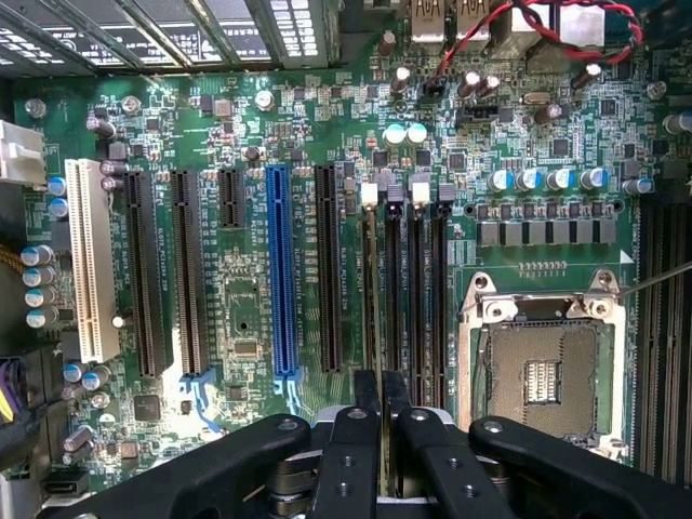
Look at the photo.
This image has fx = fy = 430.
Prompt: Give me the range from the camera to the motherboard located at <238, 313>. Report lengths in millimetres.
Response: 195

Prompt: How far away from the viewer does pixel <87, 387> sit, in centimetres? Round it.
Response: 19

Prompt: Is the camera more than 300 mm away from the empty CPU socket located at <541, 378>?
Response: no

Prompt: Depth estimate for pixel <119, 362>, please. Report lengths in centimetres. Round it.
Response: 20

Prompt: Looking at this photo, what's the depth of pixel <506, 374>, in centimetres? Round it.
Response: 19

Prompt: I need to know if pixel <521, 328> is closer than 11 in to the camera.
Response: yes

